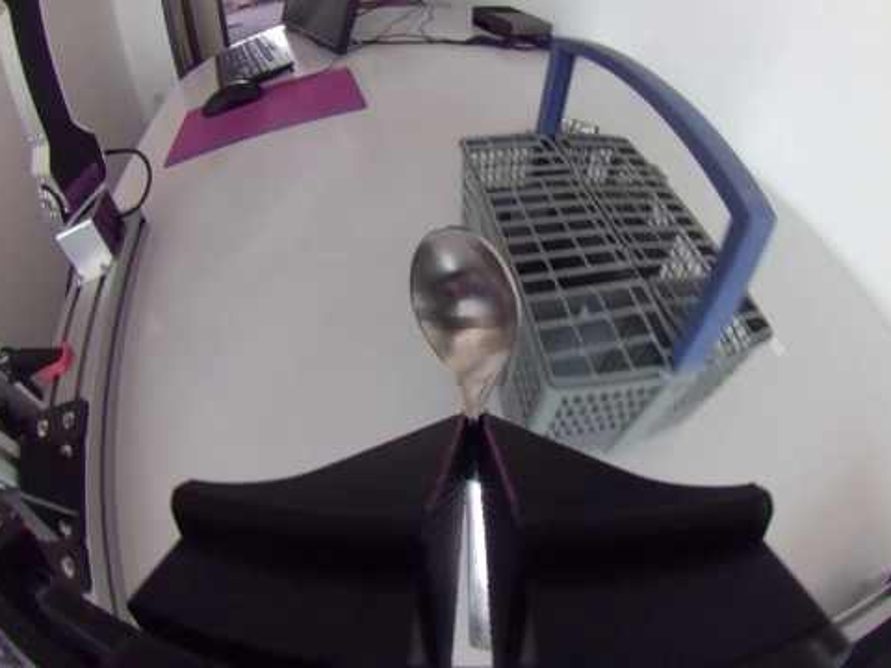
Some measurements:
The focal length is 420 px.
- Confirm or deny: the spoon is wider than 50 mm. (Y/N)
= N
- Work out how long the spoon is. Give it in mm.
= 38
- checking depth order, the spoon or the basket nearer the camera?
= spoon
